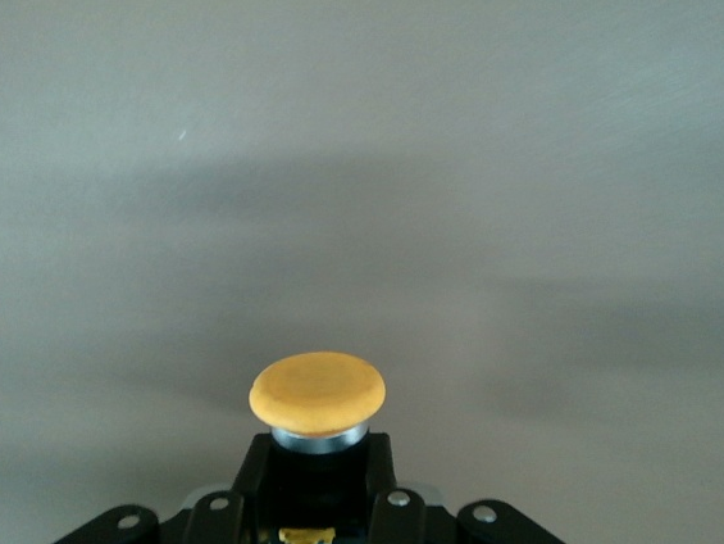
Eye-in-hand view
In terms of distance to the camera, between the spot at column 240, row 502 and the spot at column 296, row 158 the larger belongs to the spot at column 296, row 158.
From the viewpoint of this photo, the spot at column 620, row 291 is 25.8cm away.
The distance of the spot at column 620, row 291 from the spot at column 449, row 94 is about 13.5cm.
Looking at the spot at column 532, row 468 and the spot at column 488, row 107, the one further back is the spot at column 532, row 468.
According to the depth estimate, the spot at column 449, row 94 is 25.0cm from the camera.
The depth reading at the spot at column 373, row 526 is 10.5cm.
